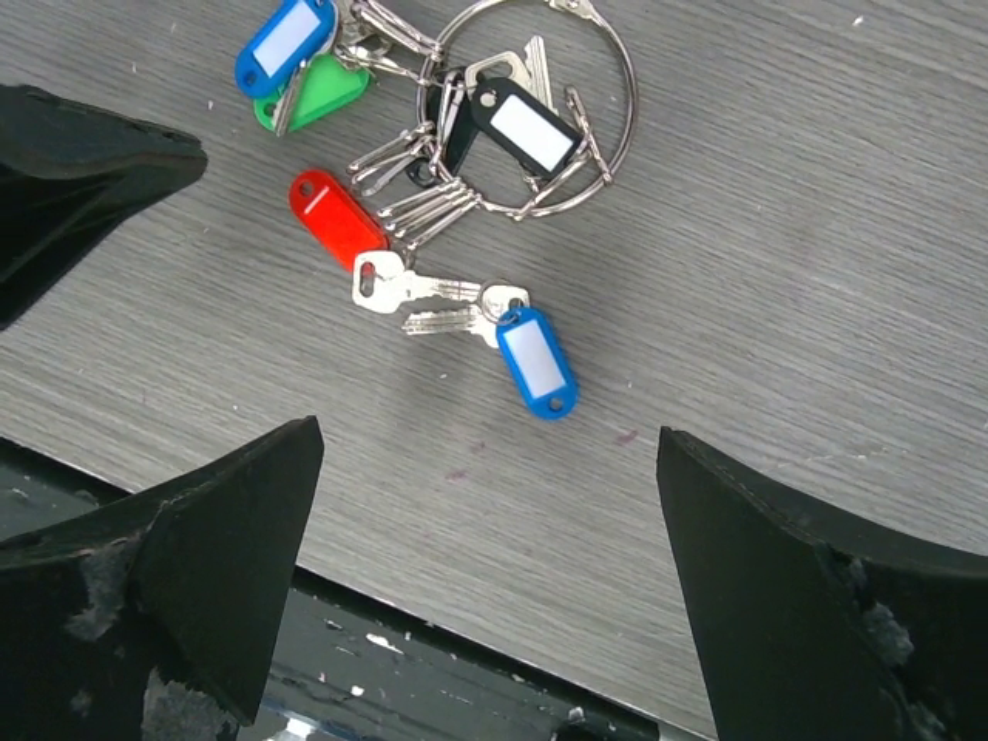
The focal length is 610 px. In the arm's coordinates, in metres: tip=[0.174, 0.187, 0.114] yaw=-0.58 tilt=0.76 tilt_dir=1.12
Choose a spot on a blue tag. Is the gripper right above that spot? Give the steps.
Blue tag: at (544, 377)
Spot straight below the gripper: (517, 385)
Gap right in the image ≈ 0.011 m
Gap up in the image ≈ 0.004 m
Image right, in the arm's axes = (cos(yaw), sin(yaw)) = (cos(-0.58), sin(-0.58)) = (0.836, -0.548)
Image up, in the arm's axes = (-sin(yaw), cos(yaw)) = (0.548, 0.836)
Move = gap right × image right + gap up × image up = 0.011 × (0.836, -0.548) + 0.004 × (0.548, 0.836) = (0.011, -0.003) m
New position = tip + move = (0.174, 0.187) + (0.011, -0.003) = (0.185, 0.184) m
Distance to move = √(0.011² + (-0.003)²) = 0.011 m
Lined up (within 0.02 m)? 0.011 < 0.02, so yes
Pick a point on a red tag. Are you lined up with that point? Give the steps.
Red tag: at (320, 201)
Spot straight below the gripper: (517, 385)
Gap right in the image ≈ -0.078 m
Gap up in the image ≈ 0.072 m
Image right, in the arm's axes = (cos(yaw), sin(yaw)) = (cos(-0.58), sin(-0.58)) = (0.836, -0.548)
Image up, in the arm's axes = (-sin(yaw), cos(yaw)) = (0.548, 0.836)
Move = gap right × image right + gap up × image up = -0.078 × (0.836, -0.548) + 0.072 × (0.548, 0.836) = (-0.026, 0.103) m
New position = tip + move = (0.174, 0.187) + (-0.026, 0.103) = (0.148, 0.290) m
Distance to move = √((-0.026)² + 0.103²) = 0.106 m
Lined up (within 0.02 m)? 0.106 ≥ 0.02, so no
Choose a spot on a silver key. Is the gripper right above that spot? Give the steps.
Silver key: at (386, 284)
Spot straight below the gripper: (517, 385)
Gap right in the image ≈ -0.053 m
Gap up in the image ≈ 0.039 m
Image right, in the arm's axes = (cos(yaw), sin(yaw)) = (cos(-0.58), sin(-0.58)) = (0.836, -0.548)
Image up, in the arm's axes = (-sin(yaw), cos(yaw)) = (0.548, 0.836)
Move = gap right × image right + gap up × image up = -0.053 × (0.836, -0.548) + 0.039 × (0.548, 0.836) = (-0.023, 0.062) m
New position = tip + move = (0.174, 0.187) + (-0.023, 0.062) = (0.151, 0.249) m
Distance to move = √((-0.023)² + 0.062²) = 0.066 m
Lined up (within 0.02 m)? 0.066 ≥ 0.02, so no
